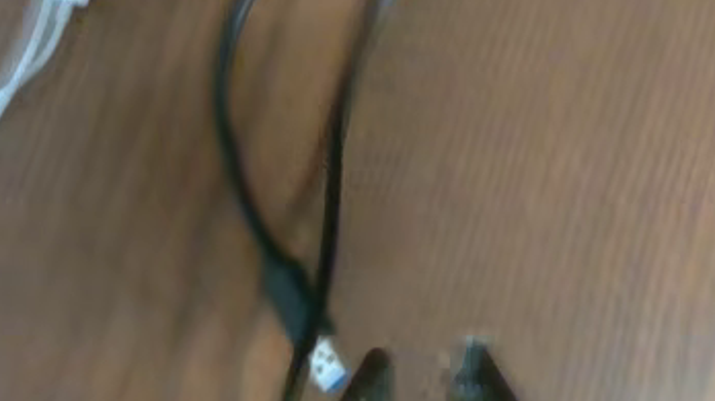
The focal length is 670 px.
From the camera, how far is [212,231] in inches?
9.11

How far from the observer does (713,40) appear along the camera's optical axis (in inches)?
8.19

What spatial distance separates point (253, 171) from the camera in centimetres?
23.2

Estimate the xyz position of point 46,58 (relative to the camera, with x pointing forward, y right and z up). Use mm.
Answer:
(257, -116, 53)

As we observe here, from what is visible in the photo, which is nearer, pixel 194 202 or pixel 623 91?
pixel 623 91

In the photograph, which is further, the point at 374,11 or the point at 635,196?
the point at 374,11

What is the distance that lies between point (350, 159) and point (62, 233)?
10.5 centimetres

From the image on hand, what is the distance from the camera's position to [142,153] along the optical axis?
242 millimetres

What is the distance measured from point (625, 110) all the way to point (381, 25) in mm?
88

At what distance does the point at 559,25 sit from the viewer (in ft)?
0.718

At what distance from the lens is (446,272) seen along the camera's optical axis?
213 millimetres

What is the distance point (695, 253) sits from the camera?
198 mm

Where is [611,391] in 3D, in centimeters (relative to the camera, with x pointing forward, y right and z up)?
(19.7, 7.7, -5.8)

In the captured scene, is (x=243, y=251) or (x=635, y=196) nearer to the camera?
(x=635, y=196)

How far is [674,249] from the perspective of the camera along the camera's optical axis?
20.0 cm

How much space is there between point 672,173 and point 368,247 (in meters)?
0.100

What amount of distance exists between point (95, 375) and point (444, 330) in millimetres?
118

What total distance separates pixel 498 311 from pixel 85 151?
15.6 cm

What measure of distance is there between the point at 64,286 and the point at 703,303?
21.0cm

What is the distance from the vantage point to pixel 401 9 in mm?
231

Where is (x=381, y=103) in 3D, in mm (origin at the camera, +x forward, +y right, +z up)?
(227, 9, 33)
